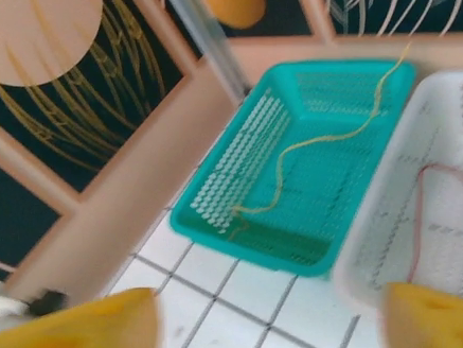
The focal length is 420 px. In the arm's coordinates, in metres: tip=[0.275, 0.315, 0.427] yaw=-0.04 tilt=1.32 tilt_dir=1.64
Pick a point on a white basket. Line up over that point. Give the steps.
White basket: pixel (377, 202)
Going straight down, the gripper lands: below the image
Gap right in the image ~ 0.010 m
Gap up in the image ~ 0.270 m
Image right, in the arm's axes = (cos(yaw), sin(yaw)) = (cos(-0.04), sin(-0.04)) = (0.999, -0.040)
Image up, in the arm's axes = (-sin(yaw), cos(yaw)) = (0.040, 0.999)
Move = gap right * image right + gap up * image up = 0.010 * (0.999, -0.040) + 0.270 * (0.040, 0.999) = (0.021, 0.269) m
New position = tip + move = (0.275, 0.315) + (0.021, 0.269) = (0.296, 0.584) m
Length of the move = sqrt(0.021**2 + 0.269**2) = 0.270 m
Lined up before moving (within 0.02 m)? 0.270 >= 0.02, so no
